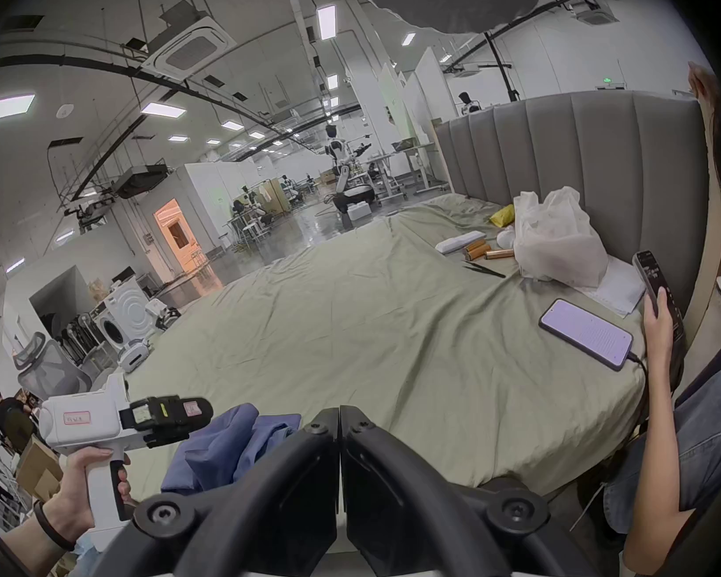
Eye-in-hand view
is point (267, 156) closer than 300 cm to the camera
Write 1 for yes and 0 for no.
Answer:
0
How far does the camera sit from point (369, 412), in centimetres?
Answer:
33.2 cm
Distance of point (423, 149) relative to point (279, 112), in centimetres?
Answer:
503.3 cm
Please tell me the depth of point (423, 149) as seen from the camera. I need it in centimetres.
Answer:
372.7 cm
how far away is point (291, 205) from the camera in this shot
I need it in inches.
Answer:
260.4 in
